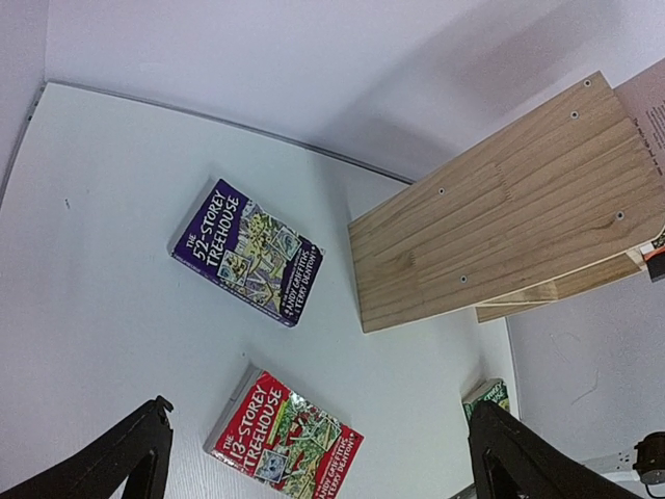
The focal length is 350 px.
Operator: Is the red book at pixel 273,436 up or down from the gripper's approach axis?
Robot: Move the gripper down.
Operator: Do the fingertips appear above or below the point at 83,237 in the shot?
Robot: In the shot, the fingertips are below the point at 83,237.
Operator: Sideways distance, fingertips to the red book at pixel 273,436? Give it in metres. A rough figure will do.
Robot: 0.06m left, more or less.
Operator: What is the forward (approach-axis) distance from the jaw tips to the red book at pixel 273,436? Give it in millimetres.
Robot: It's 197mm.
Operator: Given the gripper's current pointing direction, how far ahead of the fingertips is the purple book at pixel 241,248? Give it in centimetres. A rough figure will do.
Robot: The purple book at pixel 241,248 is 36cm ahead.
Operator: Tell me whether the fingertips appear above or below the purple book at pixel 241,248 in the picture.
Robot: In the picture, the fingertips are below the purple book at pixel 241,248.
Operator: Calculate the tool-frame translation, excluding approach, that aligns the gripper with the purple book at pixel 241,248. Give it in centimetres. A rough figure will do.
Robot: You'd move 11cm left and 12cm down.
